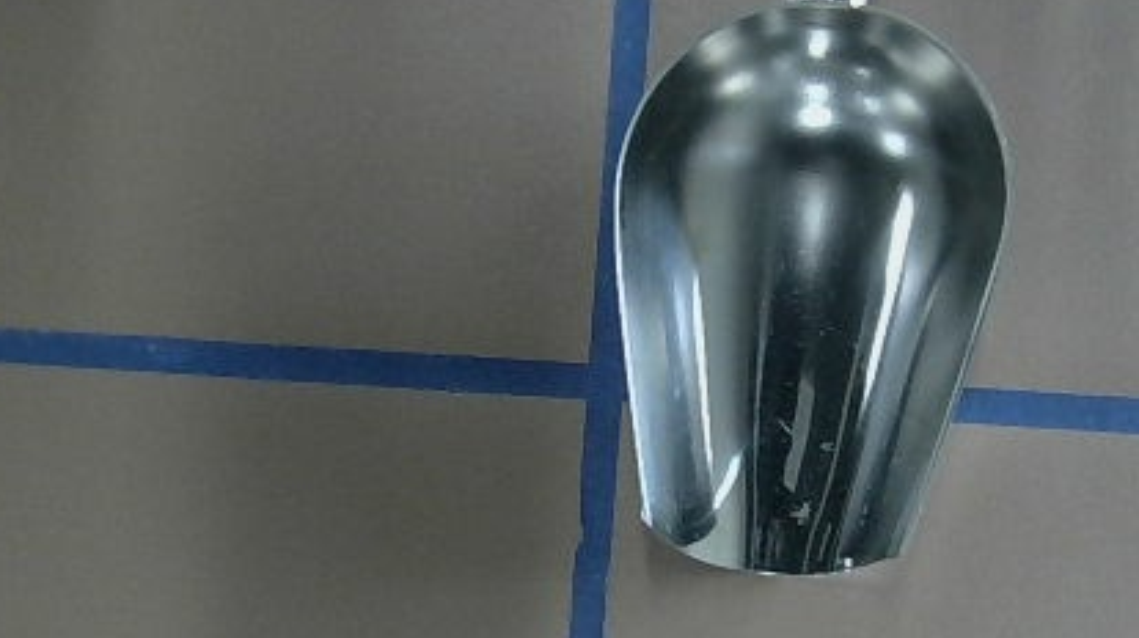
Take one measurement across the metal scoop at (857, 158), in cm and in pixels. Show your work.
Actual size ≈ 9.3 cm
Edge pixels: (620, 158), (1005, 158)
Size in the image = 1005 − 620 = 385 px
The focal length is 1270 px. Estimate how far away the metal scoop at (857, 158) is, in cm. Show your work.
Depth = focal length × actual size / size in the image = 1270 × 9.3 / 385 = 30.7 cm
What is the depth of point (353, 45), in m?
0.356
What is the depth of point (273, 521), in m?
0.351
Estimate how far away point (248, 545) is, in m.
0.351
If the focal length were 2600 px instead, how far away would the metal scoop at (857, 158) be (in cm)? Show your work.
Depth = focal length × actual size / size in the image = 2600 × 9.3 / 385 = 62.8 cm
